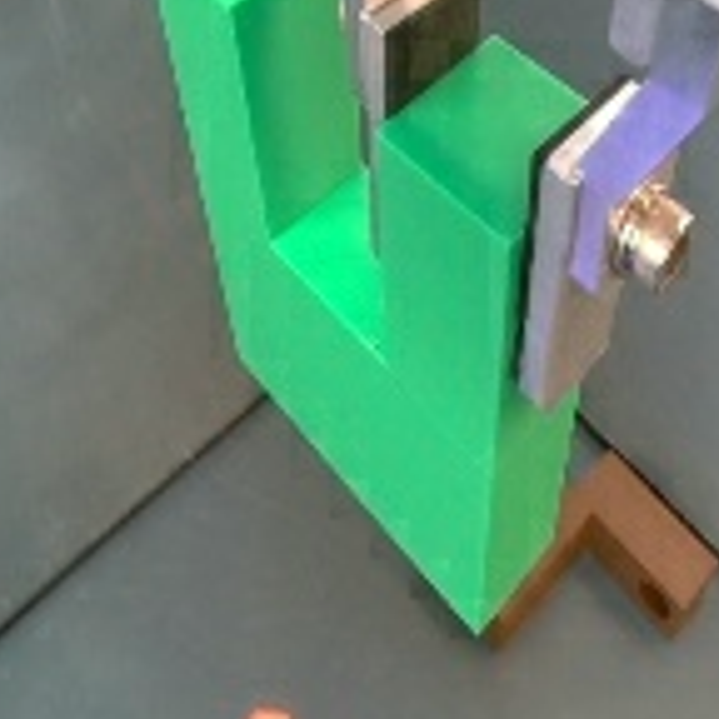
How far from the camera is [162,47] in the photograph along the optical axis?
1.478ft

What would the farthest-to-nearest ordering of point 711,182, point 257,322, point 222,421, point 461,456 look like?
point 222,421, point 711,182, point 257,322, point 461,456

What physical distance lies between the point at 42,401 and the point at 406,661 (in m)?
0.22

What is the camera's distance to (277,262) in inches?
8.07

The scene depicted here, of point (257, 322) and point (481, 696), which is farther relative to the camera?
point (481, 696)

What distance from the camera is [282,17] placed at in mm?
179

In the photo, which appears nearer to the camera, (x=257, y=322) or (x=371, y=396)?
(x=371, y=396)

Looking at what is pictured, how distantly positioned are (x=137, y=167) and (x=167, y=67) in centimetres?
4.5

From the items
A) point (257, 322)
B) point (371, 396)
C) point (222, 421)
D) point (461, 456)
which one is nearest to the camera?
point (461, 456)

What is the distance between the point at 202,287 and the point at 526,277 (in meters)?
0.35

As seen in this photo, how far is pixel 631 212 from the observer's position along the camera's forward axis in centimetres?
11.8

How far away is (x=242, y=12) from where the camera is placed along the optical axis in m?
0.17

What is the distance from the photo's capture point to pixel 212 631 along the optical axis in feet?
1.37

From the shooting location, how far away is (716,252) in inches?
15.89

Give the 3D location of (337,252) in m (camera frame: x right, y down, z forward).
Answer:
(-0.005, -0.020, 0.202)

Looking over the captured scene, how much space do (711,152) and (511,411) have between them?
302mm

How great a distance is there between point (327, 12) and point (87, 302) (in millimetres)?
288

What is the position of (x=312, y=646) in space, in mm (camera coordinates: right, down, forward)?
(-24, 114, 408)

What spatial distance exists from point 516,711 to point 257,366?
215mm

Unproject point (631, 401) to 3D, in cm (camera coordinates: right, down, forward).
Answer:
(15.6, 1.8, 43.7)

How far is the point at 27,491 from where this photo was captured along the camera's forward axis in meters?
0.42

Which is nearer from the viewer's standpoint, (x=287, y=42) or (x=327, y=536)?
(x=287, y=42)

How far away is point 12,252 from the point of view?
42.0 centimetres
